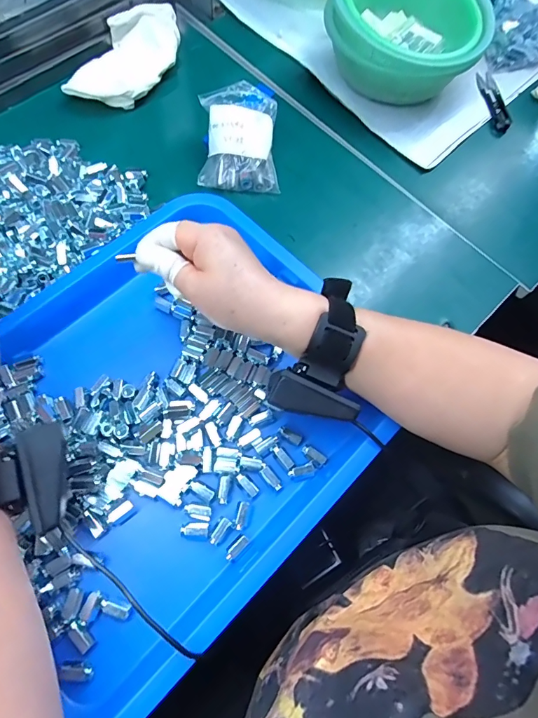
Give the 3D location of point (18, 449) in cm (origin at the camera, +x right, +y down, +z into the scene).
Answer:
(-16.4, 5.9, 27.0)

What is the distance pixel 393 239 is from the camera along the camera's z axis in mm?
447

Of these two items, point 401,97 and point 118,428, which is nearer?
point 118,428

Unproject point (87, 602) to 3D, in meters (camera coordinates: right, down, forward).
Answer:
(-0.134, 0.180, 0.304)

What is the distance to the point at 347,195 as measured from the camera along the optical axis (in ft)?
1.51

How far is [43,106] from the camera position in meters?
0.47

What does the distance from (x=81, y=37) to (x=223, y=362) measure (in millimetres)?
451

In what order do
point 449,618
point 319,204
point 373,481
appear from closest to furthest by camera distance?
point 449,618 → point 319,204 → point 373,481

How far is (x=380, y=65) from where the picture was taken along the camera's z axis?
0.46 meters

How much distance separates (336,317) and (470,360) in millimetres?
103

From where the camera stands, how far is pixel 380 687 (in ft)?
0.65

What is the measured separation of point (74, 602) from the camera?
30.3 centimetres

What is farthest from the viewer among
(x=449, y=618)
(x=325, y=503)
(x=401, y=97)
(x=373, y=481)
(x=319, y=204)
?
(x=373, y=481)

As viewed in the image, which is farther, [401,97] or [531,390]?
[401,97]

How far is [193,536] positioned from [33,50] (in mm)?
560

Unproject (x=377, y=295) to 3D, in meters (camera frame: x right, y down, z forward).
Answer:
(0.111, -0.065, 0.425)

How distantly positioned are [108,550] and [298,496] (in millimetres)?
154

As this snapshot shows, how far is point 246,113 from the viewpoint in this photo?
435 millimetres

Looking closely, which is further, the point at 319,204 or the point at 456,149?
the point at 456,149

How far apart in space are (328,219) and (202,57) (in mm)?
294

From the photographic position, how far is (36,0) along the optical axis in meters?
0.46

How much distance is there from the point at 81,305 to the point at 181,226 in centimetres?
15.8

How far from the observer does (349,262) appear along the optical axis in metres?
0.43
